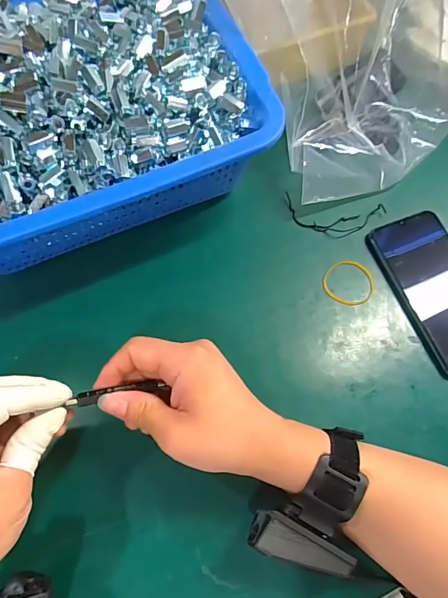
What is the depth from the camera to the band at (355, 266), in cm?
38.5
